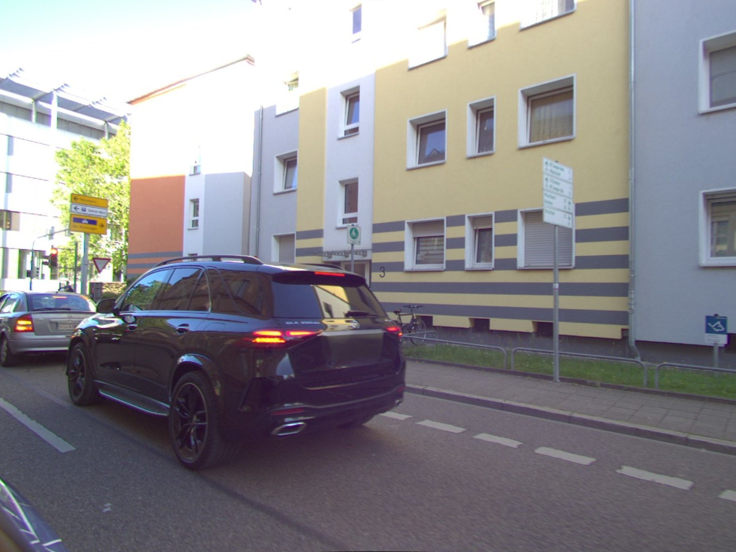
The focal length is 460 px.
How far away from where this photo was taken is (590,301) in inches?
373

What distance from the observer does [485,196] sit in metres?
11.1

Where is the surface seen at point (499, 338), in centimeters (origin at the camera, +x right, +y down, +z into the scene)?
(314, 145, 1087)

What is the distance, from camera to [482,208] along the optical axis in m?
11.1

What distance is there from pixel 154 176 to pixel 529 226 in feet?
73.9

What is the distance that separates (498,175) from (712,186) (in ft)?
13.8

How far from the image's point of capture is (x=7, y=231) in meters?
48.0

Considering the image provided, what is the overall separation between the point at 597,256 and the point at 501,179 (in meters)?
2.83

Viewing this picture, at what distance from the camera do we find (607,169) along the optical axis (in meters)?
9.36

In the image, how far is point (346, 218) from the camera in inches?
568

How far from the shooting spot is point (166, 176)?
83.5 ft

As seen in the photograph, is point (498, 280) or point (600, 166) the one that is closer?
point (600, 166)

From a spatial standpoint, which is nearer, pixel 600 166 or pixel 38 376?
pixel 38 376

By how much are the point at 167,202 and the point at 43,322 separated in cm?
1827

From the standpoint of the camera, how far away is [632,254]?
9008mm

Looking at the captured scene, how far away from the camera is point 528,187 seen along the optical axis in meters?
10.4

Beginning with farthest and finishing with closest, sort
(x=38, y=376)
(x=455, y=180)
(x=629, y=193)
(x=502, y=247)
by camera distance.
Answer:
(x=455, y=180) > (x=502, y=247) > (x=629, y=193) > (x=38, y=376)

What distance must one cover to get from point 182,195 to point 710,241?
23124mm

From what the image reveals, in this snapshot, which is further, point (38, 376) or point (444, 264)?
point (444, 264)

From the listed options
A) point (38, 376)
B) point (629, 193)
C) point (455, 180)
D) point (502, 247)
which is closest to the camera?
point (38, 376)

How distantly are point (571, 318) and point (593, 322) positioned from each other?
45cm

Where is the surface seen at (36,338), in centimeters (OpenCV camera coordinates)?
(-598, 110, 843)

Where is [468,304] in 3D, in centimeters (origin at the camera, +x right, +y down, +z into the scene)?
(249, 69, 1127)
